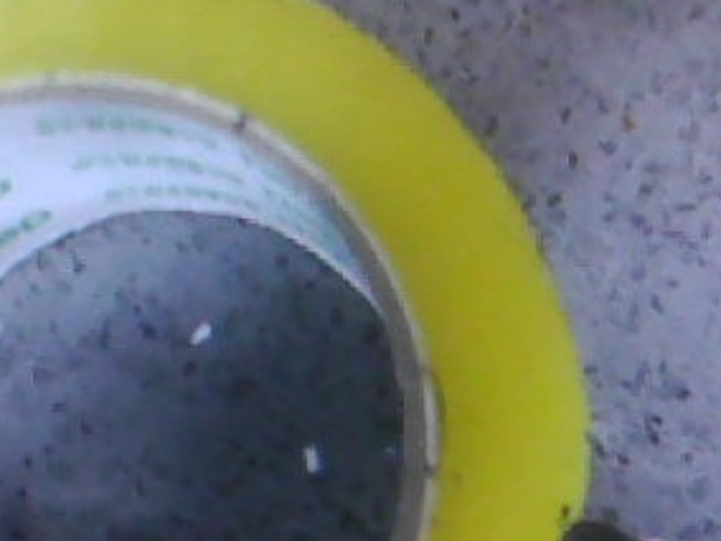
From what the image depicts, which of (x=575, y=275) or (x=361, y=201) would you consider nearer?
(x=361, y=201)

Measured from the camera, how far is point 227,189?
0.164m

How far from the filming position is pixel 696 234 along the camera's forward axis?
17.5cm

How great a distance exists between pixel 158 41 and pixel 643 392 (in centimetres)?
8.1

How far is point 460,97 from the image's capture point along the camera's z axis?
7.13 inches

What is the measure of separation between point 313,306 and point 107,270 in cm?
3.1

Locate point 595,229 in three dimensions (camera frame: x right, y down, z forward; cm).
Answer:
(3.3, -0.6, 17.6)

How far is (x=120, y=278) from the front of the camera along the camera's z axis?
0.181 m

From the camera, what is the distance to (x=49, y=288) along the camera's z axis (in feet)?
0.596

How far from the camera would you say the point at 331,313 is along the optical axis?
17.7 cm

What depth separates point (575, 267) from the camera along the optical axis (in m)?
0.175

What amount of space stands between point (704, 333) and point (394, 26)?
0.204 feet

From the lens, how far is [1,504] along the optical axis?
176 mm

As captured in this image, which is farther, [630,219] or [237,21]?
[630,219]

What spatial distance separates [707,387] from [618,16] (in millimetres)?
54

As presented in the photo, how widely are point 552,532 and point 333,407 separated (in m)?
0.058

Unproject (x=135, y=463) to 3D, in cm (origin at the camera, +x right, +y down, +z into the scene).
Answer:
(-3.2, 2.7, 17.5)

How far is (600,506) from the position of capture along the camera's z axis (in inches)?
6.64

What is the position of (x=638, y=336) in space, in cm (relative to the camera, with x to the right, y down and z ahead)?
(3.8, 0.9, 17.3)

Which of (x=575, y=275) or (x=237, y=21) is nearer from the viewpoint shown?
(x=237, y=21)
